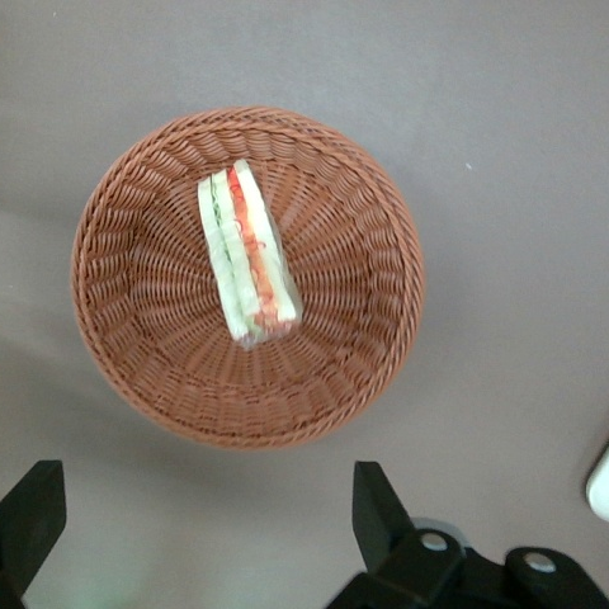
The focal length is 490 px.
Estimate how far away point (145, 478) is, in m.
0.536
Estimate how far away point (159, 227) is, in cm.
43.8
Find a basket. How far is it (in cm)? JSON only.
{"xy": [126, 338], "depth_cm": 45.7}
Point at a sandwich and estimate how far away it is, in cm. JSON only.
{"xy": [246, 254], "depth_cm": 35.5}
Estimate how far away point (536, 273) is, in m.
0.441
